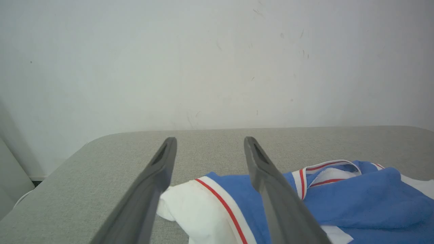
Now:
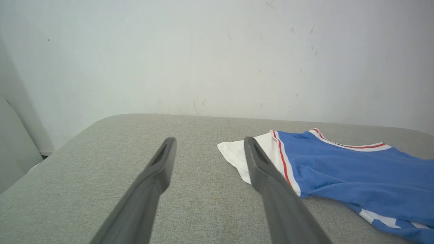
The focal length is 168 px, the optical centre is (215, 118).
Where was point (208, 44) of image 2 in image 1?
[198, 55]
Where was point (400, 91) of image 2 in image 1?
[395, 88]
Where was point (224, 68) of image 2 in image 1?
[216, 79]
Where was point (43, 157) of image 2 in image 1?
[34, 183]
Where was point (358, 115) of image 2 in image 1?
[355, 115]
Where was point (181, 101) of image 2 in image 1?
[174, 115]
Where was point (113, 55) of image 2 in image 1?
[100, 73]
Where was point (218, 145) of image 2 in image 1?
[216, 164]
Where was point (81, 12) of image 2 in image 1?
[63, 31]
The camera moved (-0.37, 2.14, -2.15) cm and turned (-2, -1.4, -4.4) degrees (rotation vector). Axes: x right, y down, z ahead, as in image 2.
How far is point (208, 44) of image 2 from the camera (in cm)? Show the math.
Match in image 1: (198, 55)
Lens distortion: small
With the camera's turn undone = (198, 55) rotated by (2, 1.4, 4.4) degrees = (207, 47)
Shift in y = 47 - 44 = 3 px, too small to triangulate
Depth ≈ 56.9 cm
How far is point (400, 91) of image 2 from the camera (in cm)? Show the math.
Match in image 1: (395, 88)
Lens distortion: too large to triangulate
Depth ≈ 61.1 cm
